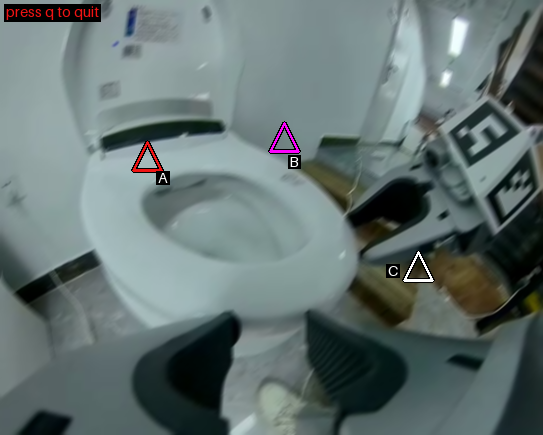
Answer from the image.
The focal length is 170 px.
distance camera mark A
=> roughly 296 mm
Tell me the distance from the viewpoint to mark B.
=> roughly 950 mm
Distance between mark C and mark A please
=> roughly 1121 mm
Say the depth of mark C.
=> roughly 687 mm
